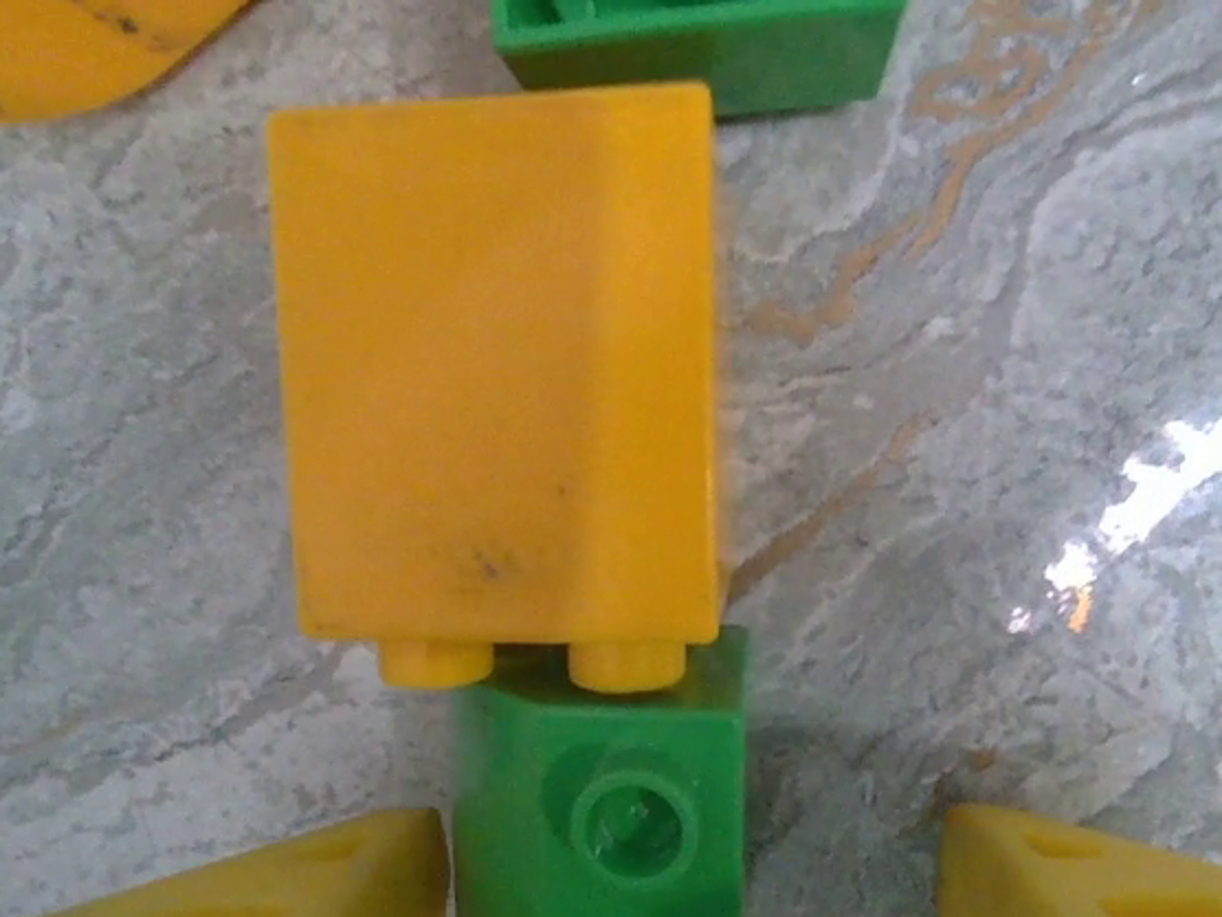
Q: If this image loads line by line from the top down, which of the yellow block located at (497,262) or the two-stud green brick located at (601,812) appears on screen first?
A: The yellow block.
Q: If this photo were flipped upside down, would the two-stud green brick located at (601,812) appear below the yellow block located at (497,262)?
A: No.
